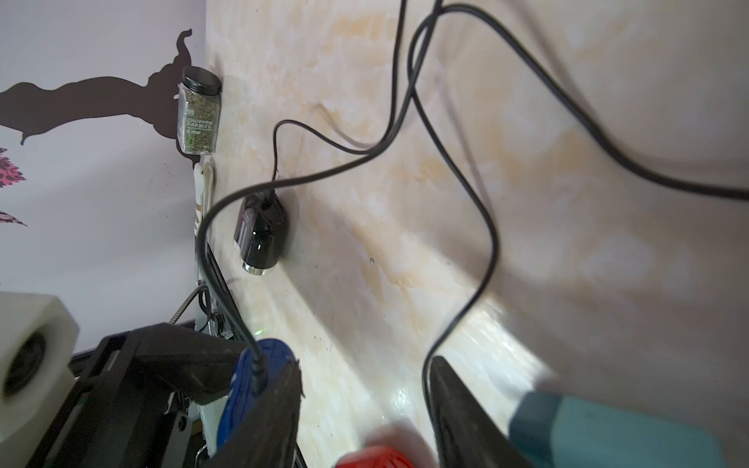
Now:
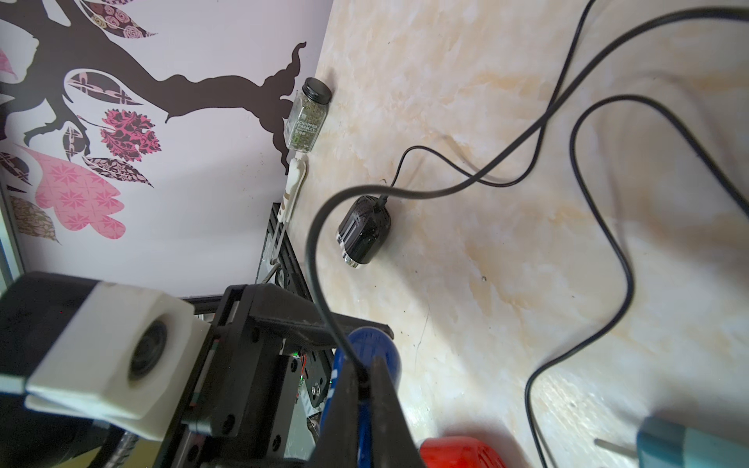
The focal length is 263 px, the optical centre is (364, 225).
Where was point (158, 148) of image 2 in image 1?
[20, 176]
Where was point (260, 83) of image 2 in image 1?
[143, 83]
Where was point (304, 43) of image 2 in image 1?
[190, 31]
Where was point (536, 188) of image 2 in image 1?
[400, 145]
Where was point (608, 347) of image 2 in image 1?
[485, 315]
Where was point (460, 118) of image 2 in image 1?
[326, 80]
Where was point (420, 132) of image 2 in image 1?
[296, 106]
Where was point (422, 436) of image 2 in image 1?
[342, 452]
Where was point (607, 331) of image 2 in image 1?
[480, 297]
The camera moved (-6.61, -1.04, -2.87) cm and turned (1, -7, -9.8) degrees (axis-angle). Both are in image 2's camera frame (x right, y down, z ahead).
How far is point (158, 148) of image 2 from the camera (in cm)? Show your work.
Match in image 1: (20, 176)
Lens distortion: small
With the camera's turn undone = (20, 176) rotated by (-1, 7, 9.8) degrees = (107, 139)
Shift in x = 107 - 158 = -51 px
Pixels from centre = 107 - 364 = -257 px
Depth = (focal length · move right - pixels from centre · move ahead) / shift = (263 · (-6.61) - (-257) · (-2.87)) / (-51) = (-1738.43 - 737.59) / (-51) = -2476.02 / (-51) = 48.5 cm
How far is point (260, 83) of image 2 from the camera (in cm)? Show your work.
Match in image 1: (143, 83)
Lens distortion: small, but non-square pixels can throw off triangulation
Depth ≈ 50.1 cm
